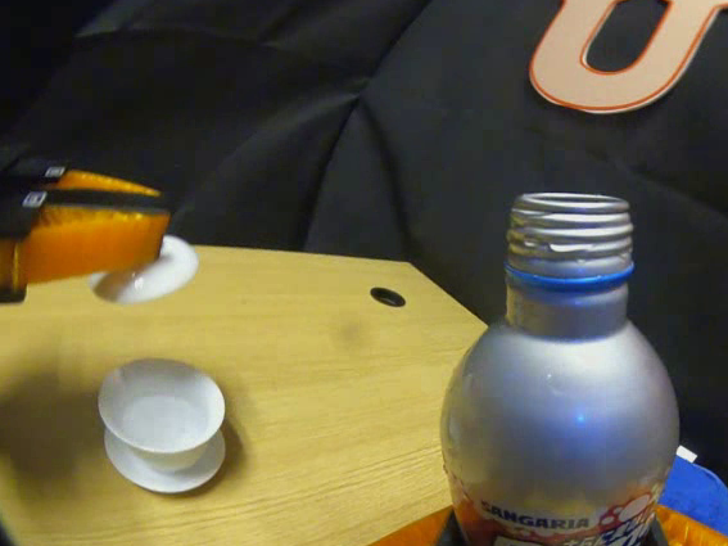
Does the camera see the point at (589,382) at a greater distance than the point at (601,120)? (yes/no)
Answer:
No
Which of the point at (606,405) and the point at (646,261) is at the front, depth-wise? Reply in plain English.
Answer:
In the comparison between the point at (606,405) and the point at (646,261), the closer to the camera is the point at (606,405).
Please estimate how far the point at (258,131) lies from the point at (601,120). (in cm) Roughly is fine. Reply in plain English.
Answer:
distance from the point at (258,131) to the point at (601,120) is roughly 64 centimeters
